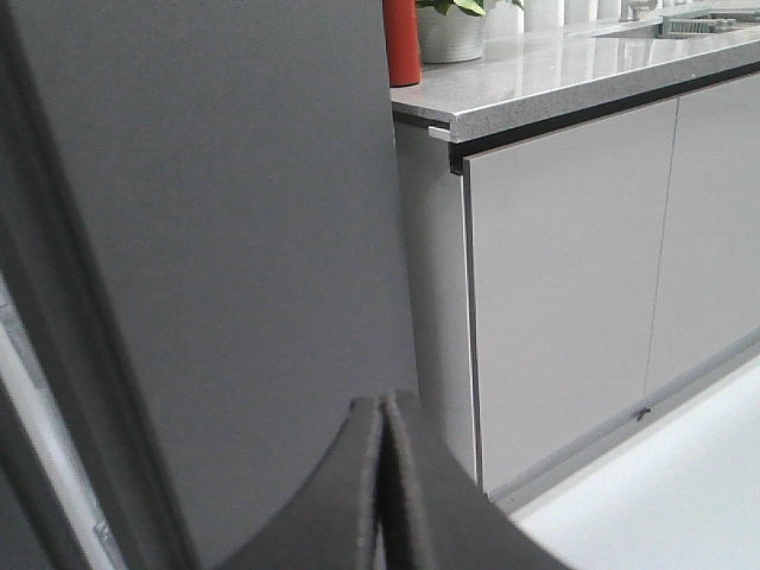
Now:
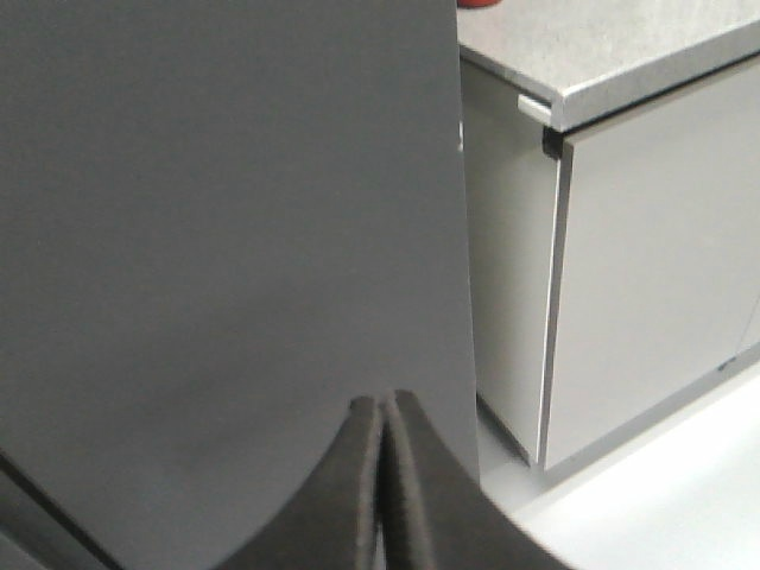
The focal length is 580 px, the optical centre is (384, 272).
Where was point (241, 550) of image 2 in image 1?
on the gripper
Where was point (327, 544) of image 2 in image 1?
on the gripper
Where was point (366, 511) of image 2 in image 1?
on the gripper
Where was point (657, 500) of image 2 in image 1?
out of view
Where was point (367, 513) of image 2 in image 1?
on the gripper
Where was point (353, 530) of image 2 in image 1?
on the gripper
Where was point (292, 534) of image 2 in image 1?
on the gripper
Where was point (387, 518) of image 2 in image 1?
on the gripper
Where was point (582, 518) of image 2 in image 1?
out of view
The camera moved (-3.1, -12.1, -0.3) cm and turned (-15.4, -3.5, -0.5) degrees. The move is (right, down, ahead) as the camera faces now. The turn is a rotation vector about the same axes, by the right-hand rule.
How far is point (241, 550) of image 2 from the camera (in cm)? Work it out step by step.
Match in image 1: it moves with the camera, so can't triangulate
Depth ~ 6.5 cm
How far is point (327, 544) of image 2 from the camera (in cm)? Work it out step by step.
Match in image 1: it moves with the camera, so can't triangulate
Depth ~ 6.6 cm
